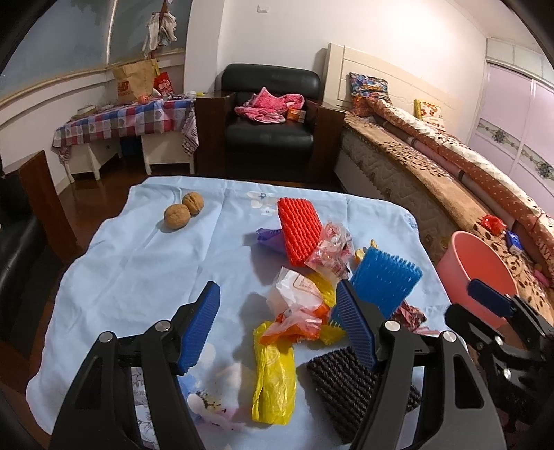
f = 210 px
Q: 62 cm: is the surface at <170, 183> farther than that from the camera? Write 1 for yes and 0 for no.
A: 0
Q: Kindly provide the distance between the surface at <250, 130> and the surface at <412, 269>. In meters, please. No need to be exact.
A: Straight line: 1.22 m.
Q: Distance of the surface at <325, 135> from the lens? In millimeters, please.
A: That's 1206 mm.
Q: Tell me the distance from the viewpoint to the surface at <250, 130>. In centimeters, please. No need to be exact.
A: It's about 116 cm away.
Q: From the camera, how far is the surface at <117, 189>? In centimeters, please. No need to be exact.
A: It's roughly 116 cm from the lens.
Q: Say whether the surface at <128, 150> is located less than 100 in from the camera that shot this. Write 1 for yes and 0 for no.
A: 1
